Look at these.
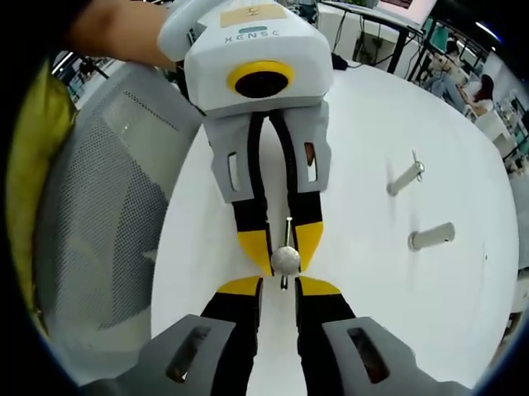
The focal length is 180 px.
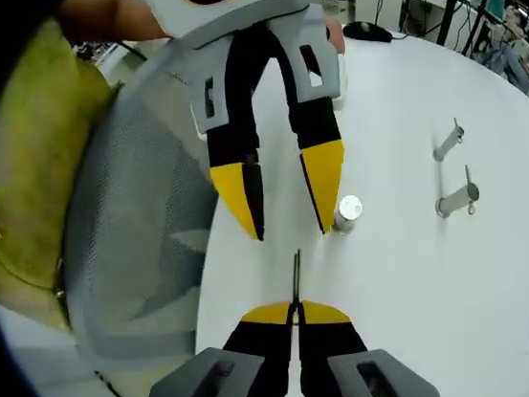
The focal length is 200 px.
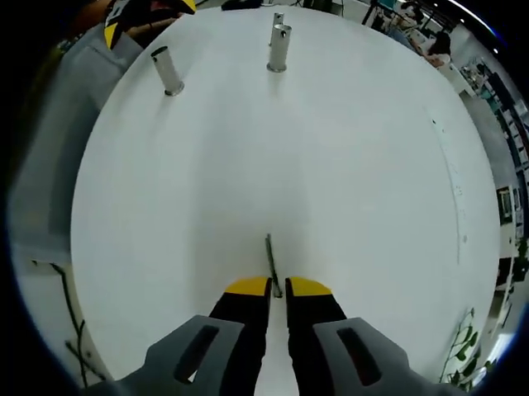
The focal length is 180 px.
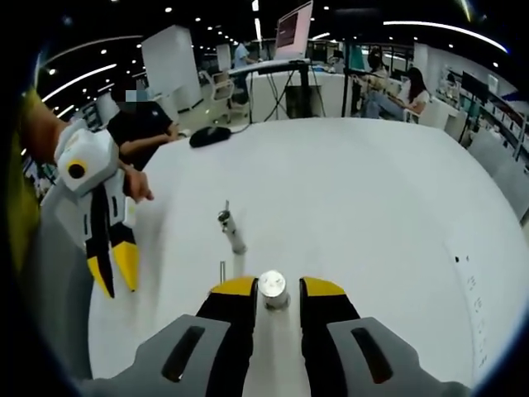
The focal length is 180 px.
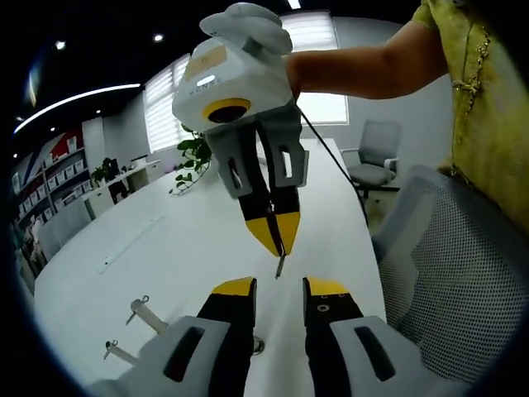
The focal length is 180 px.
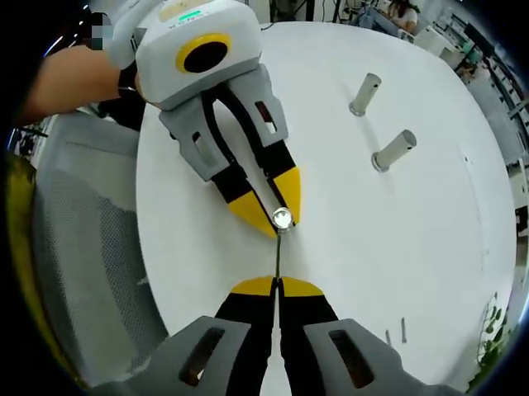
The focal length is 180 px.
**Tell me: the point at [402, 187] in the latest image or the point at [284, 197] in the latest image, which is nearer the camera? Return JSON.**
{"estimate": "point at [284, 197] in the latest image"}

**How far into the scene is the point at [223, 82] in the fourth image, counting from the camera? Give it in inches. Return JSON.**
{"estimate_in": 87}

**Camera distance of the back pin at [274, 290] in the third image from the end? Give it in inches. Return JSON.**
{"estimate_in": 4}

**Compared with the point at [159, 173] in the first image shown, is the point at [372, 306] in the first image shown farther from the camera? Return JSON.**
{"estimate": false}

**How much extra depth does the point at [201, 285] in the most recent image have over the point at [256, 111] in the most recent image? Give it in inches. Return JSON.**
{"estimate_in": 2}

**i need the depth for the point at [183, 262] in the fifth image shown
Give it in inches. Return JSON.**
{"estimate_in": 11}

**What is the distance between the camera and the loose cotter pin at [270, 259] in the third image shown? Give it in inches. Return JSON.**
{"estimate_in": 5}

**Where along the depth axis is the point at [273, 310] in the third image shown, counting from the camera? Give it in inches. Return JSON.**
{"estimate_in": 5}

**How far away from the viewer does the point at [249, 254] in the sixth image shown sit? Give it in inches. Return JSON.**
{"estimate_in": 7}

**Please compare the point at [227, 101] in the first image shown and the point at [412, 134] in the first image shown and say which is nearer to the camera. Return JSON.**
{"estimate": "point at [227, 101] in the first image shown"}

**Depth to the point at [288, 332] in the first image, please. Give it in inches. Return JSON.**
{"estimate_in": 6}

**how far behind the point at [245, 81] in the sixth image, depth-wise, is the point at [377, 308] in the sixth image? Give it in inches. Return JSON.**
{"estimate_in": 2}

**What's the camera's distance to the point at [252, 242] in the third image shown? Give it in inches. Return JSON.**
{"estimate_in": 5}

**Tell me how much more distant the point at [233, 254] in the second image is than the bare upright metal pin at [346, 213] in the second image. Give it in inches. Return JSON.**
{"estimate_in": 3}

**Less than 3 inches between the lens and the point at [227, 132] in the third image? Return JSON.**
{"estimate": false}

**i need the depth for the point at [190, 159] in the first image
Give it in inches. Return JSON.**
{"estimate_in": 9}

